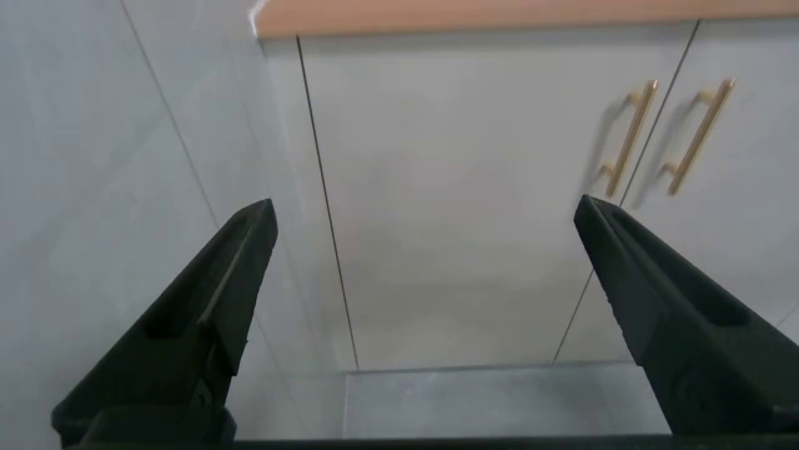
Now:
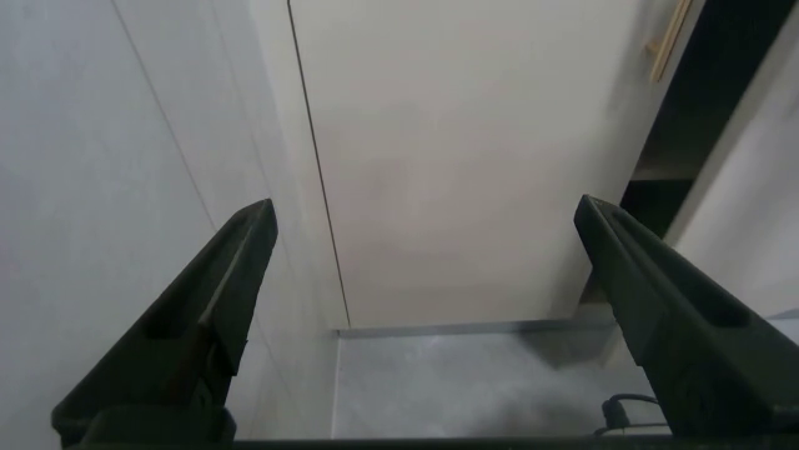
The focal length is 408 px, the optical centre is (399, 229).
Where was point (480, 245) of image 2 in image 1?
[471, 304]
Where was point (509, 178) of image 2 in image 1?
[496, 256]
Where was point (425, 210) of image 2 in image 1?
[425, 280]
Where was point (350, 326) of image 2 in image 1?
[357, 366]
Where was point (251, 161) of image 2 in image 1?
[290, 273]
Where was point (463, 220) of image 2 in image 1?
[457, 287]
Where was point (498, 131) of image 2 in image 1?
[485, 225]
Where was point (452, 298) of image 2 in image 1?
[448, 343]
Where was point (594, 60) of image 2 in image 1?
[562, 176]
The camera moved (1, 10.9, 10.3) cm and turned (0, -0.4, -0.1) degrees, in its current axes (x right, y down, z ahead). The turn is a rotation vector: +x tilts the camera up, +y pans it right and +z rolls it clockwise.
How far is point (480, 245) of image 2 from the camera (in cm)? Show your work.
Same point in image 1: (471, 304)
Lens distortion: small
Without the rotation = (471, 304) rotated by (0, 0.4, 0.1) degrees = (474, 304)
Parallax in y = 304 - 245 = 59 px
Pixels from centre = 304 - 229 = 75 px
Depth = (focal length * move down - pixels from centre * move ahead) / parallax = (408 * 10.9 - 75 * 10.3) / 59 = (4447.2 - 772.5) / 59 = 3674.7 / 59 = 62.3 cm
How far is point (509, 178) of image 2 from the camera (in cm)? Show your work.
Same point in image 1: (496, 256)
Lens distortion: small
Without the rotation = (496, 256) rotated by (0, 0.4, 0.1) degrees = (499, 256)
Parallax in y = 256 - 178 = 78 px
Pixels from centre = 256 - 229 = 27 px
Depth = (focal length * move down - pixels from centre * move ahead) / parallax = (408 * 10.9 - 27 * 10.3) / 78 = (4447.2 - 278.1) / 78 = 4169.1 / 78 = 53.5 cm
